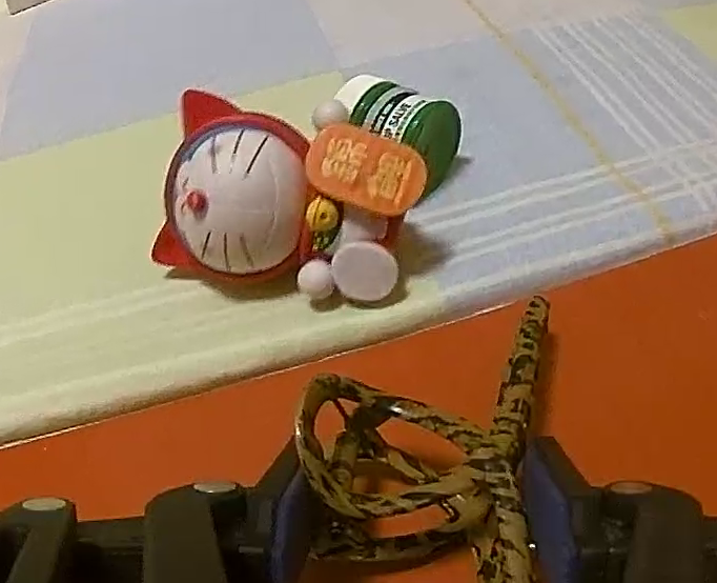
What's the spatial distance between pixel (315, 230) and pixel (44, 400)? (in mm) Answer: Approximately 87 mm.
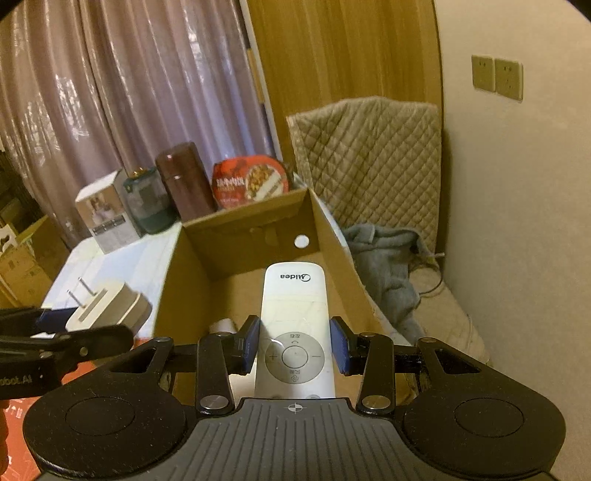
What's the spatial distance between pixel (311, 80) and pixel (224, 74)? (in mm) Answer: Approximately 910 mm.
